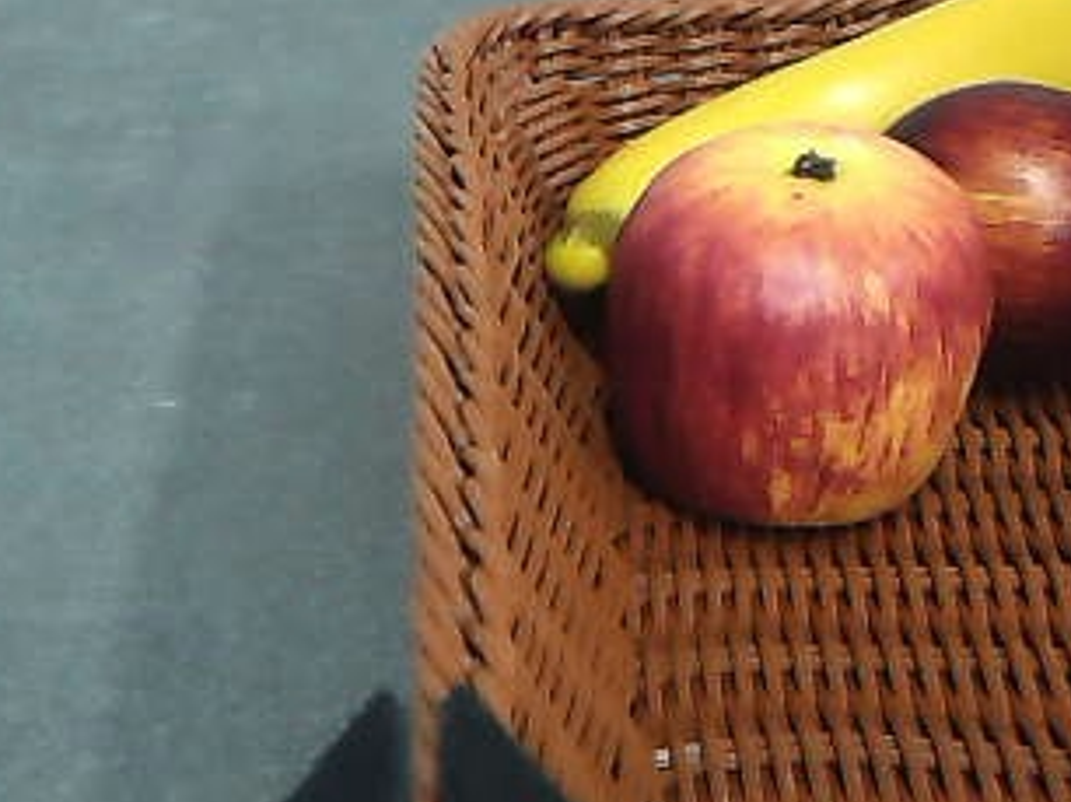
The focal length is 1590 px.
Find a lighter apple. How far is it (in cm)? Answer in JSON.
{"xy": [799, 267], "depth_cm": 27.2}
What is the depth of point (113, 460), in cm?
34.9
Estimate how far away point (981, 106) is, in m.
0.321
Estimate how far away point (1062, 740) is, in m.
0.263
